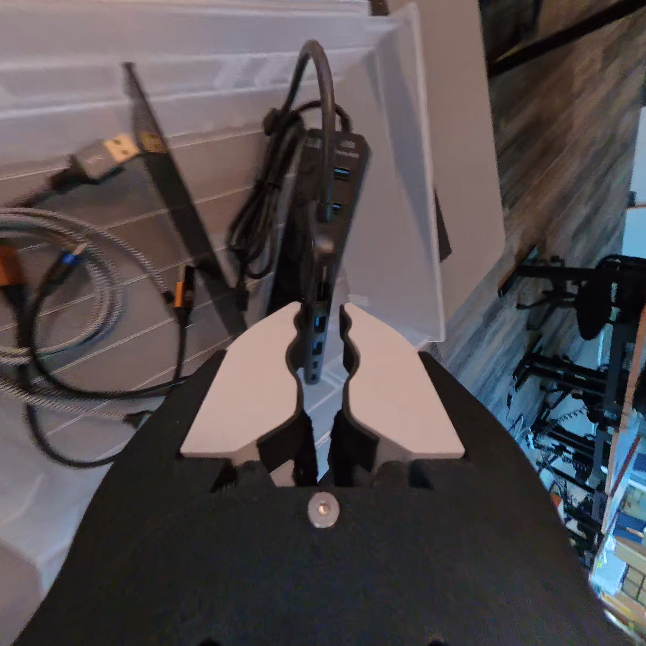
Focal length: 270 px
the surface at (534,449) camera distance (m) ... 3.39
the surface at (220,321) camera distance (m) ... 0.22
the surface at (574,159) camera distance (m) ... 2.22
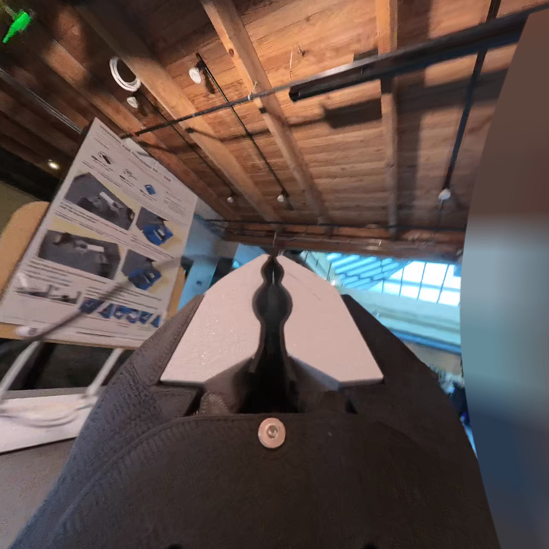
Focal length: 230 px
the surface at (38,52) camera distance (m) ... 2.69
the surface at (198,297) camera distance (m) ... 0.09
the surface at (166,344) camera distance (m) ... 0.07
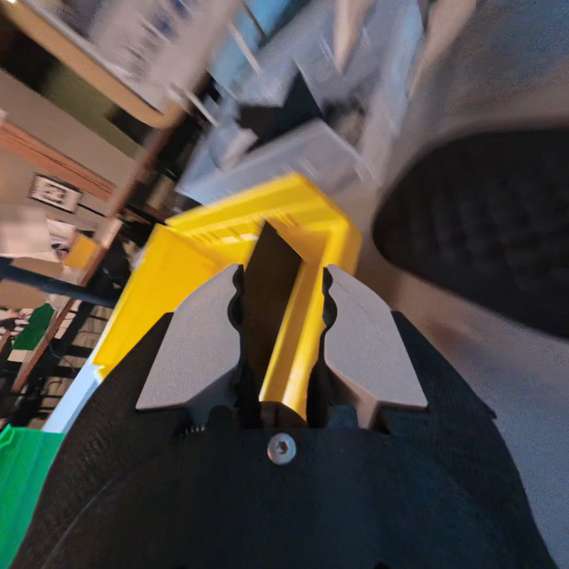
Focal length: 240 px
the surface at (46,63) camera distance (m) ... 4.57
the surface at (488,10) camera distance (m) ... 0.25
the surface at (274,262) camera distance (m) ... 0.25
